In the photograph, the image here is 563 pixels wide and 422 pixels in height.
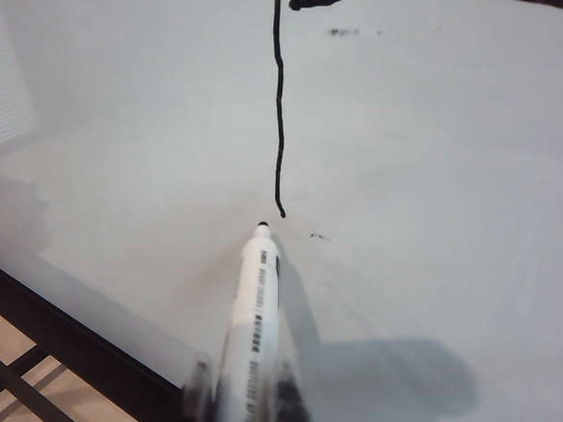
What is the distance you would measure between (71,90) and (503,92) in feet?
0.72

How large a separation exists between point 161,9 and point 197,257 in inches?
5.12

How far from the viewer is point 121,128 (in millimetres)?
233

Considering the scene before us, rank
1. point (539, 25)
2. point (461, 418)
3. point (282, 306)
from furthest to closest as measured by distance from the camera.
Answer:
1. point (282, 306)
2. point (461, 418)
3. point (539, 25)

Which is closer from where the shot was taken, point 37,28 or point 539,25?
point 539,25

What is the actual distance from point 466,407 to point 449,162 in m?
0.11

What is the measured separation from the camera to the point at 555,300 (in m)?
0.14

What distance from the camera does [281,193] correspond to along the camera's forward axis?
0.610ft

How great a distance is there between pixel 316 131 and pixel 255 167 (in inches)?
1.50

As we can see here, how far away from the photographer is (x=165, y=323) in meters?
0.32

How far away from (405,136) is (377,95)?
0.053ft

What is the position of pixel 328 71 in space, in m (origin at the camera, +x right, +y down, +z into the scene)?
(0.016, -0.047, 0.147)

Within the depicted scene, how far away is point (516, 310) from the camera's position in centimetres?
14.7

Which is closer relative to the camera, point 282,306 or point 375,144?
point 375,144

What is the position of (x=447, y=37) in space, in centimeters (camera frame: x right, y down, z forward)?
(4.6, -4.8, 12.0)

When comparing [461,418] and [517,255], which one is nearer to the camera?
[517,255]

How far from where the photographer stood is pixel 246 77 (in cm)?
16.8

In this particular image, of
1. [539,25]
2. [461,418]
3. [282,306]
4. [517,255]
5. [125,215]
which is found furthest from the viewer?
[125,215]

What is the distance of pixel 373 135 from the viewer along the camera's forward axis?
0.485 ft

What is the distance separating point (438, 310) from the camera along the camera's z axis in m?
0.17

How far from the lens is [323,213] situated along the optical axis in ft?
0.58

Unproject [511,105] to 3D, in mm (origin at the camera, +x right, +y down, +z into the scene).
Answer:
(63, -29, 119)

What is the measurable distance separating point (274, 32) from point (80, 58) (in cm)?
12.6
